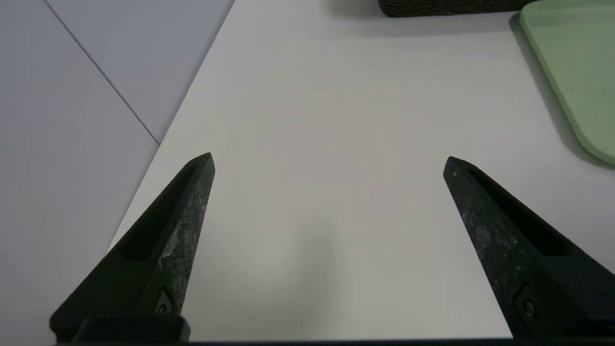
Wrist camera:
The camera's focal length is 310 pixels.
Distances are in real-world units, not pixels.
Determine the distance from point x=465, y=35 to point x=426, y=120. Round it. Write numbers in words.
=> sixteen centimetres
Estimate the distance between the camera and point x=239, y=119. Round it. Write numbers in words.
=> thirty-six centimetres
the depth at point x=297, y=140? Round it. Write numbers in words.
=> thirty-three centimetres
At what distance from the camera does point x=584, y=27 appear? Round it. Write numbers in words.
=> thirty-six centimetres
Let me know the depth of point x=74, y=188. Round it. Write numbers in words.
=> twenty-six centimetres
